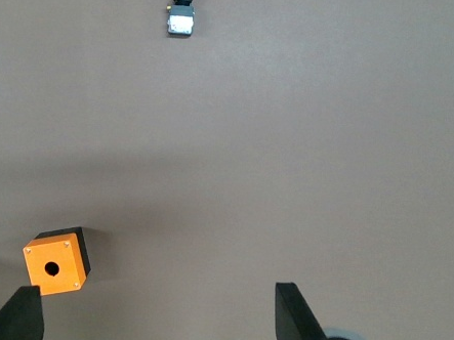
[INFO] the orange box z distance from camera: 579 mm
